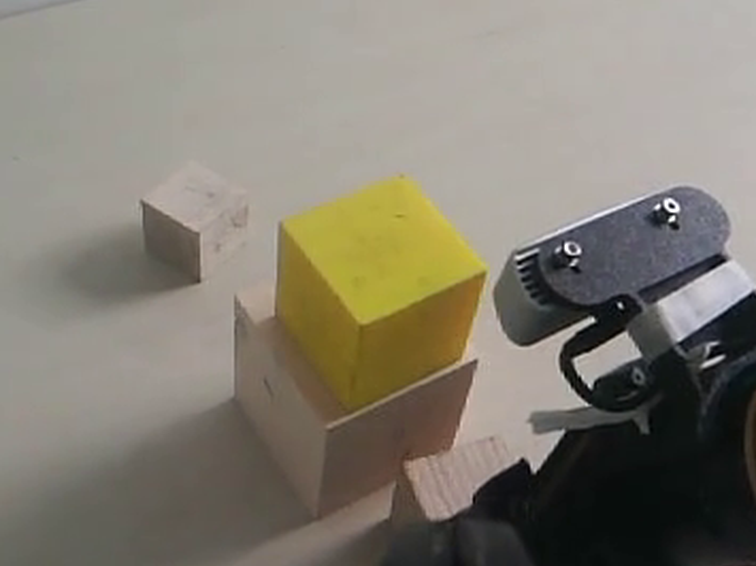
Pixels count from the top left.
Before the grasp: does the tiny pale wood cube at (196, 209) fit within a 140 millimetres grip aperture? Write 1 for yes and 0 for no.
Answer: 1
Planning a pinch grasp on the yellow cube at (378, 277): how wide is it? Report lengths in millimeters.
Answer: 84 millimetres
